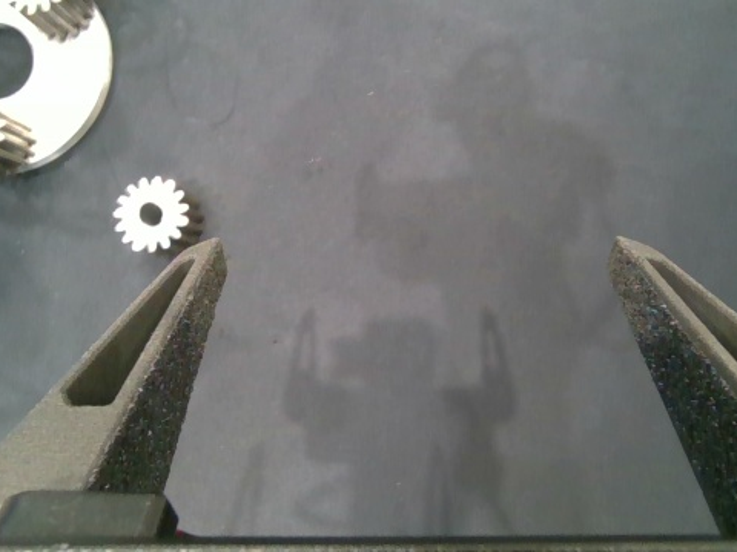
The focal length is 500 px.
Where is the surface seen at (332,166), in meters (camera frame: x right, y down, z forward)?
(-0.022, -0.067, 0.305)

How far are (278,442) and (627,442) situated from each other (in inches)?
7.99

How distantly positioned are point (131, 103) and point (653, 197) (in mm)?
326

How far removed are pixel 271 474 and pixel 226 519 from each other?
0.037m

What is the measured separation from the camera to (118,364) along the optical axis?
0.090m

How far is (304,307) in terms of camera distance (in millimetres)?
299

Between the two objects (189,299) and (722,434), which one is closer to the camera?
(722,434)

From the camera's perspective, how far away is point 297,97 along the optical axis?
308 mm

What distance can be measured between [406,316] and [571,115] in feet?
0.519

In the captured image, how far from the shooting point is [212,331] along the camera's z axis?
300 mm

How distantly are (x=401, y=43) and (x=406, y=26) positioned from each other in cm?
1.1

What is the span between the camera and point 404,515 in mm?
288

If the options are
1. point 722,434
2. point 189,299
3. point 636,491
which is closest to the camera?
point 722,434

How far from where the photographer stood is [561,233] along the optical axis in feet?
0.972

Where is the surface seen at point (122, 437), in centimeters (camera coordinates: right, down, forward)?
(-3.7, 2.4, 7.4)

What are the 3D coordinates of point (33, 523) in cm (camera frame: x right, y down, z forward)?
(-4.1, 3.0, 6.0)

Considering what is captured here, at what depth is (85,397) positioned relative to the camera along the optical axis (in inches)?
3.26

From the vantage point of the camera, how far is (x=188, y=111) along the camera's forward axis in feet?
1.019

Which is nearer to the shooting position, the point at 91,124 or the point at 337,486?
the point at 337,486

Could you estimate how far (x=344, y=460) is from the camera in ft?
0.956

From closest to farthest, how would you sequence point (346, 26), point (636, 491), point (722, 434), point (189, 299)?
point (722, 434) < point (189, 299) < point (636, 491) < point (346, 26)

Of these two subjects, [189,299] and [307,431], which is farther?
[307,431]

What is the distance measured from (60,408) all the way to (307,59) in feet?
0.922
